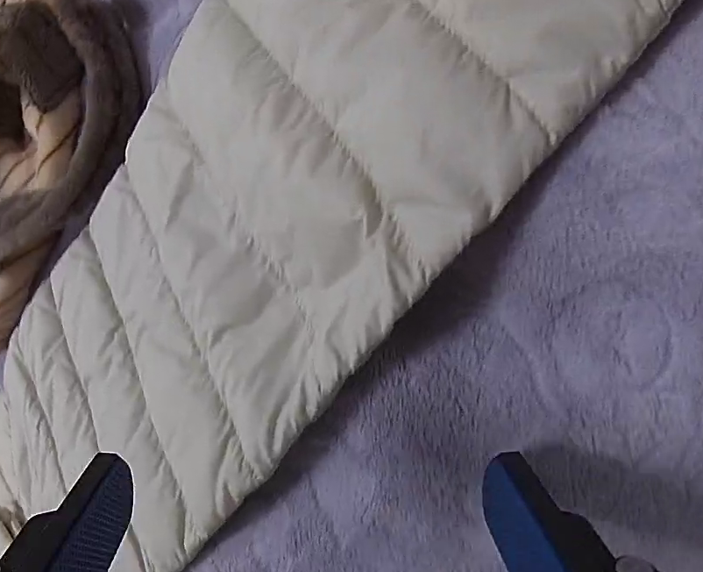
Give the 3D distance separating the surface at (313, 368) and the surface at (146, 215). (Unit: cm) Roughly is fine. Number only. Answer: 9
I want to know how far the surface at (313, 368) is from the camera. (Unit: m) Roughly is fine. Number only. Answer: 0.14
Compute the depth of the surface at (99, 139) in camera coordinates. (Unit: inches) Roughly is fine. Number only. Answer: 8
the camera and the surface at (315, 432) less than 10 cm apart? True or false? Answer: false
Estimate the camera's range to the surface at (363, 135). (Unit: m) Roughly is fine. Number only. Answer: 0.13
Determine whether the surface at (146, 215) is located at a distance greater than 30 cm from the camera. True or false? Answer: false
